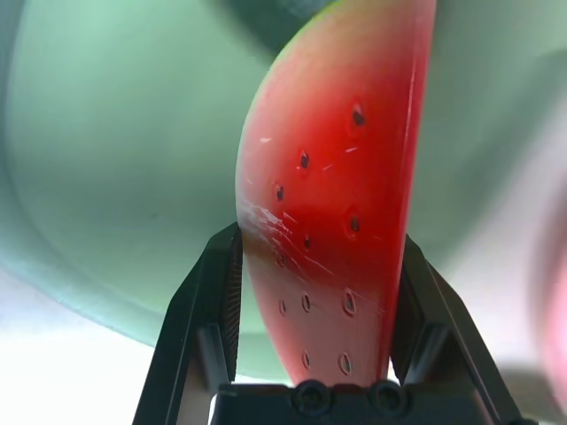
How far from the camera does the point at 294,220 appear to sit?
10.6 cm

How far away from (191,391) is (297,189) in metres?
0.058

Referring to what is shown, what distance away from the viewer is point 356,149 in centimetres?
8.0

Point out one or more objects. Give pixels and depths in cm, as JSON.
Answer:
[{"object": "watermelon wedge", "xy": [332, 203], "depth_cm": 9.0}]

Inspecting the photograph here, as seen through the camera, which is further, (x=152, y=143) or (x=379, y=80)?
(x=152, y=143)

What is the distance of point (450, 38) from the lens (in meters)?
0.149

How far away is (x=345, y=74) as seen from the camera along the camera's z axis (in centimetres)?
8.0

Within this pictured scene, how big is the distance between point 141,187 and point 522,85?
0.581 ft

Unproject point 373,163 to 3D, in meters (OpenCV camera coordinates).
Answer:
(0.021, -0.011, 0.077)

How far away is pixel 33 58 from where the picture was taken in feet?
0.460

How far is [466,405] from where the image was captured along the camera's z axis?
0.060 m

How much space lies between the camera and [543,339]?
183 mm

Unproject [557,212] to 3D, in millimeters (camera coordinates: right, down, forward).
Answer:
(138, 0, 171)

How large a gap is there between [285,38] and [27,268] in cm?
15.8

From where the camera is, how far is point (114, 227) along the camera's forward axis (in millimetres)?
160

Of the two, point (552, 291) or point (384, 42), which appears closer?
point (384, 42)

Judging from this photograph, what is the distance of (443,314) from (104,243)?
144 millimetres
